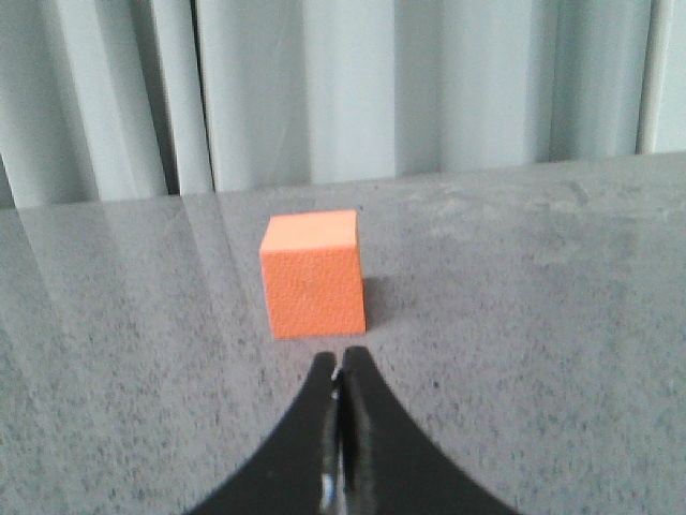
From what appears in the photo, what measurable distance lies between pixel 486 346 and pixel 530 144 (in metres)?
0.420

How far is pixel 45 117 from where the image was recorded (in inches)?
26.35

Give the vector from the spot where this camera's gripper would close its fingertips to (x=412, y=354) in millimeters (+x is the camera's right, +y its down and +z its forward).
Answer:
(39, 31, 189)

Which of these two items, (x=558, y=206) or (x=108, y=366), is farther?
(x=558, y=206)

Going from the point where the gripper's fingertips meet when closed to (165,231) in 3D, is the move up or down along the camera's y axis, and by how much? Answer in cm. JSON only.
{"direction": "up", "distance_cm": 4.6}

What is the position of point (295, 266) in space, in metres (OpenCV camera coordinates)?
(-0.026, 0.013, 0.314)

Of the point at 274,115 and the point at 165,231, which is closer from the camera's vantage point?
the point at 165,231

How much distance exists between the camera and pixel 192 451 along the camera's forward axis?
0.249 metres

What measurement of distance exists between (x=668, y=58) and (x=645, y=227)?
281 millimetres

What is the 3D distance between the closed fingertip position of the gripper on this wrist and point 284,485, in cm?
5.1

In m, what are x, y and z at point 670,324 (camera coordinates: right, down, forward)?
(0.193, 0.046, 0.310)

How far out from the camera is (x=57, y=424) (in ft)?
0.903

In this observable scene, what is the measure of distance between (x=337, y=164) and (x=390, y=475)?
24.29 inches

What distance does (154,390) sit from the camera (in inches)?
11.61

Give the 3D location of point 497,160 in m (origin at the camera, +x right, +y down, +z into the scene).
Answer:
(0.199, -0.106, 0.665)

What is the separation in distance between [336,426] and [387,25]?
0.583 meters

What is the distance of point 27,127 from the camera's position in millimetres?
656

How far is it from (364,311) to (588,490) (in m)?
0.155

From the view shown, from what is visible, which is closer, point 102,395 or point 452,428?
point 452,428

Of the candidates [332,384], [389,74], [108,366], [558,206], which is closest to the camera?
[332,384]

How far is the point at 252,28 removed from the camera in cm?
60.1

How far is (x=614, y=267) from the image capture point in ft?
1.258

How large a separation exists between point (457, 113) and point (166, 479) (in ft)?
1.768

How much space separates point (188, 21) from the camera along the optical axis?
599 millimetres

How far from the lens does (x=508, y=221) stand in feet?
1.609

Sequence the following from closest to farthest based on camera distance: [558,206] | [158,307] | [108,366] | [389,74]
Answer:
[108,366]
[158,307]
[558,206]
[389,74]

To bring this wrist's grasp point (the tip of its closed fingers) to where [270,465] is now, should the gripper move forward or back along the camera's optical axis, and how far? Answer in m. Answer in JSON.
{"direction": "back", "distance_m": 0.045}
